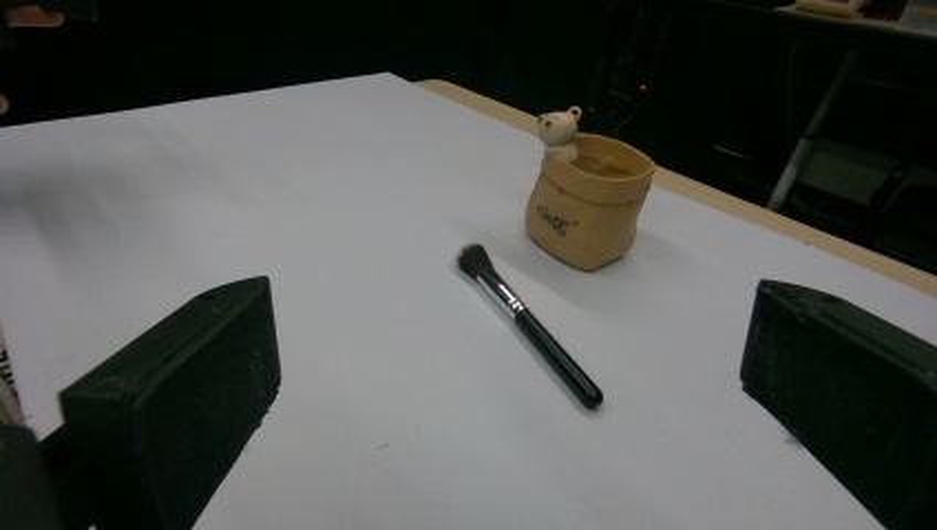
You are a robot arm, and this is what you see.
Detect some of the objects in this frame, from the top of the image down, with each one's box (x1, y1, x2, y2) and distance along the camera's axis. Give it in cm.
1. tan bear pot: [526, 132, 656, 272]; 32.7 cm
2. black makeup brush: [457, 243, 603, 409]; 33.6 cm

